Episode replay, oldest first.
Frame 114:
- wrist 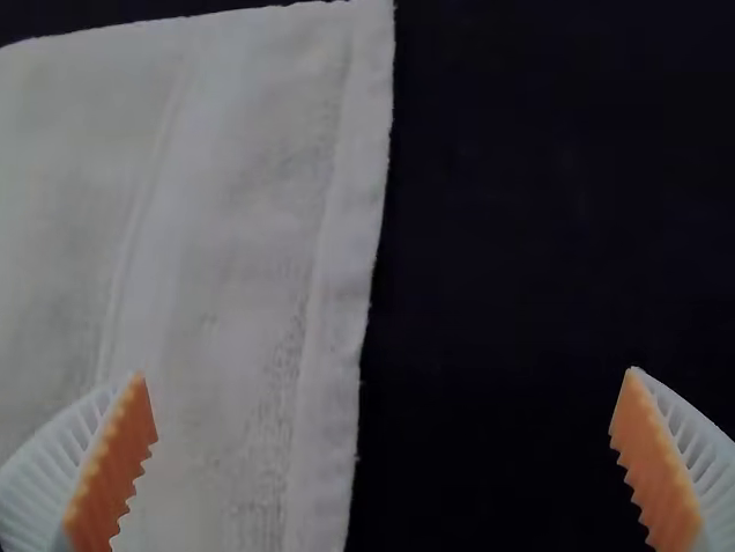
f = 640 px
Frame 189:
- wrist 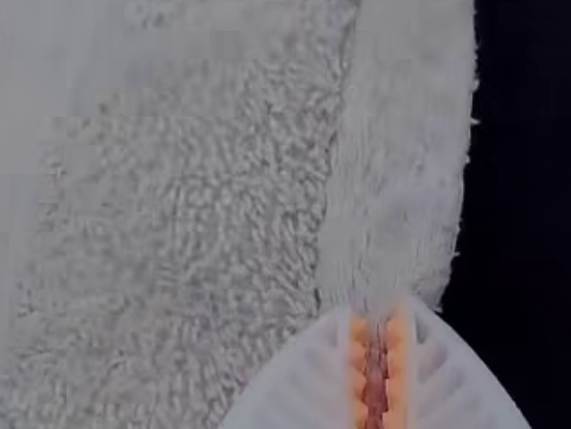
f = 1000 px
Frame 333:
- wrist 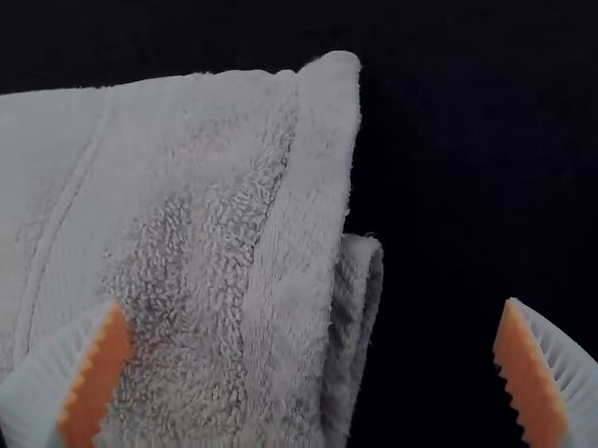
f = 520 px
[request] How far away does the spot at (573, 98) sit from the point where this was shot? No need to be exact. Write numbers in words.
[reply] one hundred thirty-seven millimetres
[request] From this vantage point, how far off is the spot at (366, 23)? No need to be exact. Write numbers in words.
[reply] one hundred fifty-eight millimetres
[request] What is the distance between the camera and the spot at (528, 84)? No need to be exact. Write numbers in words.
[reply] one hundred forty-one millimetres
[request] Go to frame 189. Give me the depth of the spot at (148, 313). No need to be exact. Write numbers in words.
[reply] one hundred forty-eight millimetres
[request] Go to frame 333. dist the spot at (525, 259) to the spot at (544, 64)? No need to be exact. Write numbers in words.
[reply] sixty-six millimetres
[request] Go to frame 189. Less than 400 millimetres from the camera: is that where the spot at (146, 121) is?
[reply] yes
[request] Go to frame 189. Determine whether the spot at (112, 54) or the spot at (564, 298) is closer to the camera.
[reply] the spot at (564, 298)
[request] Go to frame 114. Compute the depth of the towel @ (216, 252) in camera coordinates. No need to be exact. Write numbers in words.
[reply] two hundred seven millimetres
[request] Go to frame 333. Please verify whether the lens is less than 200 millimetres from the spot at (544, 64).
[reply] yes
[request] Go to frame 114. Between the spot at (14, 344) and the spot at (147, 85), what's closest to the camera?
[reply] the spot at (14, 344)
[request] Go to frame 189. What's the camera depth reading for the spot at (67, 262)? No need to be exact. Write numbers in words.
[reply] one hundred fifty-two millimetres
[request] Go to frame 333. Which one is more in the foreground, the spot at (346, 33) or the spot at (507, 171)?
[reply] the spot at (507, 171)
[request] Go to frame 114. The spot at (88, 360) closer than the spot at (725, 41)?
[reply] yes
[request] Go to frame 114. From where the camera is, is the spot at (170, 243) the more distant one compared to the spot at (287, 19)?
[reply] no
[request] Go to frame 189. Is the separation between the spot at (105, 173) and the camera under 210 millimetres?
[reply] yes
